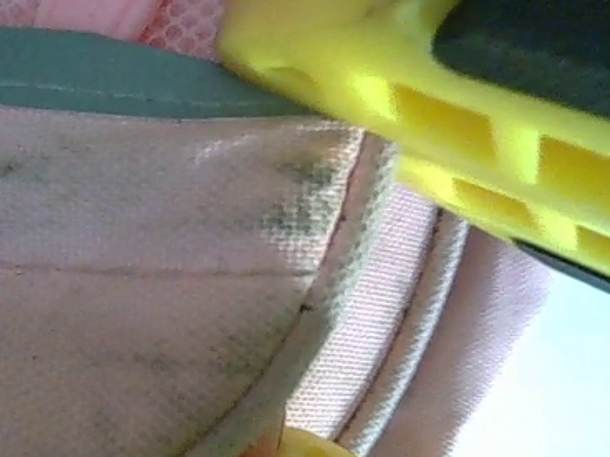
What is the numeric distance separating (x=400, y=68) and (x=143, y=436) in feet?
0.141

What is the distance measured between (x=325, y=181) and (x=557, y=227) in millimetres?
23

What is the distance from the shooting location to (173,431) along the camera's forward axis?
0.213 feet

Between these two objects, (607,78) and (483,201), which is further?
(483,201)

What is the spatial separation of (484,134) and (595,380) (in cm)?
15.7

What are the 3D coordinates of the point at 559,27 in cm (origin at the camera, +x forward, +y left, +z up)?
(3.7, -1.4, 1.1)

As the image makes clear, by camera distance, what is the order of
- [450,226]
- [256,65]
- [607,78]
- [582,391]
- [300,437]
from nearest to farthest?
[607,78], [256,65], [300,437], [450,226], [582,391]

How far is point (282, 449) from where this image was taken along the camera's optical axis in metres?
0.085

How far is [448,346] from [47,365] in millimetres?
90

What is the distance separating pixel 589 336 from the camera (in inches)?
7.44

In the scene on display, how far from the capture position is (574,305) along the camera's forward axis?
0.189 m

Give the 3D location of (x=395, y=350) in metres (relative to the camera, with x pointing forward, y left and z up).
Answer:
(0.128, -0.017, -0.023)

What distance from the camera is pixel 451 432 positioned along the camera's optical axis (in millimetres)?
136

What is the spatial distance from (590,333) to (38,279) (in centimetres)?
16.5

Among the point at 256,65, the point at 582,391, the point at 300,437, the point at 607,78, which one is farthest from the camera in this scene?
the point at 582,391

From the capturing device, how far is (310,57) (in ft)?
0.180

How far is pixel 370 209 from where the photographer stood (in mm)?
71

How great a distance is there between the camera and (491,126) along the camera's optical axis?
5.0 centimetres

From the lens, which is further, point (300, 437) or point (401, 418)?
point (401, 418)

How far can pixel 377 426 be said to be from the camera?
12.7 cm

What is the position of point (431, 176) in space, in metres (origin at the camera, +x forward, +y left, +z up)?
(0.073, -0.014, 0.006)

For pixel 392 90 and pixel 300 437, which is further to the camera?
pixel 300 437
